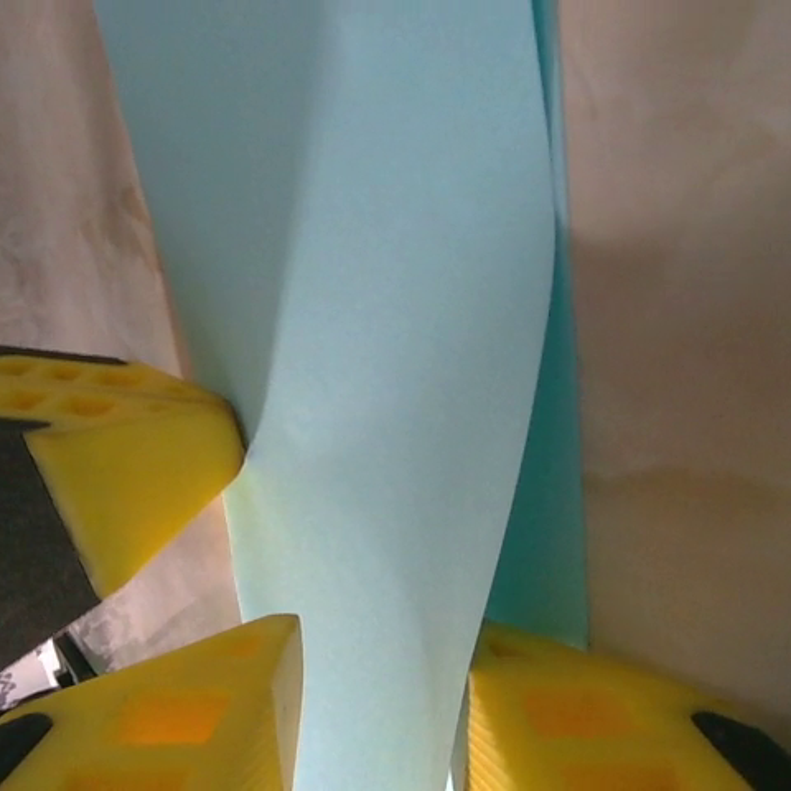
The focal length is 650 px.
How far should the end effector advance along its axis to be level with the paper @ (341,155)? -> 2.6 cm
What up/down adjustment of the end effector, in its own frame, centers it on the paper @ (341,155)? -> Up 6.4 cm
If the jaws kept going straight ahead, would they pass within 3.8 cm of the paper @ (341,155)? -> No
